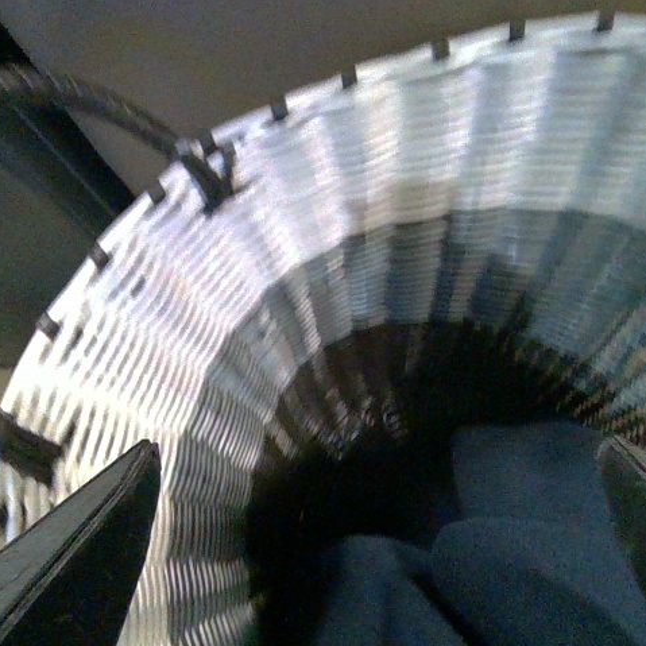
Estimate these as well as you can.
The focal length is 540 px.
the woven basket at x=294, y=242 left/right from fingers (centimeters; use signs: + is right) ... -2.5
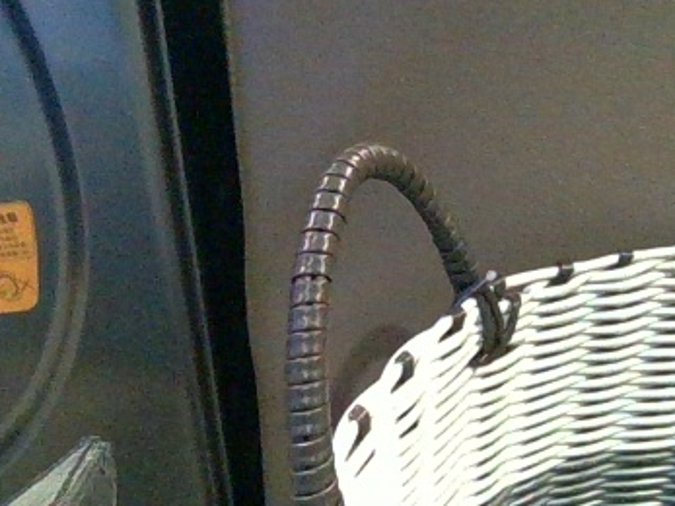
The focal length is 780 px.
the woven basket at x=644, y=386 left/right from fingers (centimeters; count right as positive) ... 13.8
